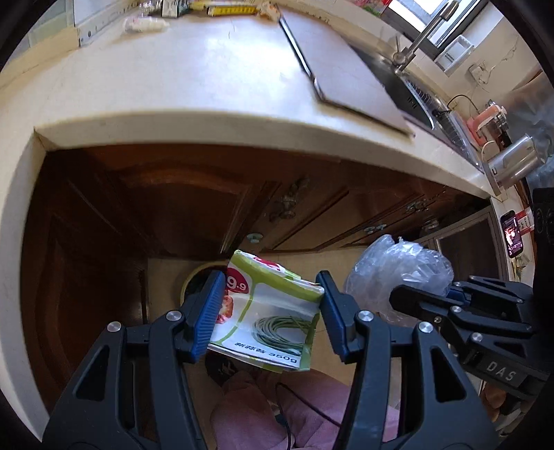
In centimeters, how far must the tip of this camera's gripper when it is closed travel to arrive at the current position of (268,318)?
3.1

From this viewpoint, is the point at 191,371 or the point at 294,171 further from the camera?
the point at 191,371

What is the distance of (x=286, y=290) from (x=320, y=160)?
0.577ft

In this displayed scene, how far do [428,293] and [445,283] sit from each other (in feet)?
0.087

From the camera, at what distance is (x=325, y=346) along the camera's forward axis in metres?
0.830

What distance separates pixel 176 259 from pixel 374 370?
2.740ft

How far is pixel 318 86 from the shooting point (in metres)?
0.202

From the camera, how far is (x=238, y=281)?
11.2 centimetres

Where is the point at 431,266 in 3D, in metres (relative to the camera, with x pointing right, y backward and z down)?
(0.109, -0.114, 0.032)

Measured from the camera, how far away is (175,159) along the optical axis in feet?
0.677

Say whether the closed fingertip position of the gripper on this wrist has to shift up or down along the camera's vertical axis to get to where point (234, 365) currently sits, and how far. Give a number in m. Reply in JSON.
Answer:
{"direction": "down", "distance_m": 0.511}

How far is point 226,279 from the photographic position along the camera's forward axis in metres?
0.114

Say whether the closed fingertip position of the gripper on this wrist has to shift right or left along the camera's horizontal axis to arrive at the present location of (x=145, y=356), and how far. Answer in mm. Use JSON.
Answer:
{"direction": "left", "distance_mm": 48}

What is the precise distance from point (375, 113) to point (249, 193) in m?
0.203

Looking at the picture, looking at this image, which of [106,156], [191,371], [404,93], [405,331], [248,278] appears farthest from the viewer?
[191,371]

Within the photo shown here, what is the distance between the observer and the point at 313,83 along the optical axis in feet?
0.701

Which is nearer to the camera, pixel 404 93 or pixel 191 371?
pixel 404 93

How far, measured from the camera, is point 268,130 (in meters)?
0.178

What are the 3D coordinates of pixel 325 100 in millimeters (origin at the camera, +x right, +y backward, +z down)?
(56, -196, -125)

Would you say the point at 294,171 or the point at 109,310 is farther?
the point at 109,310

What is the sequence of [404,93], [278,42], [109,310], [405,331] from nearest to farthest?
[405,331]
[278,42]
[109,310]
[404,93]

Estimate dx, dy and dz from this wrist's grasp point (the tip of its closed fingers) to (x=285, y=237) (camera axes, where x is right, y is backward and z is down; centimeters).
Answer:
(3.9, -48.7, 1.9)

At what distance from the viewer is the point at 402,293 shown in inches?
4.15

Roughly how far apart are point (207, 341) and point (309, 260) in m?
0.929

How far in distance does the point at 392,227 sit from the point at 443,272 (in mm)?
686

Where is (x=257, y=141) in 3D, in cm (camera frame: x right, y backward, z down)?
(-1.4, -18.8, -7.2)

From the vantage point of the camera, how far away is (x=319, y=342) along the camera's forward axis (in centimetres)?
83.2
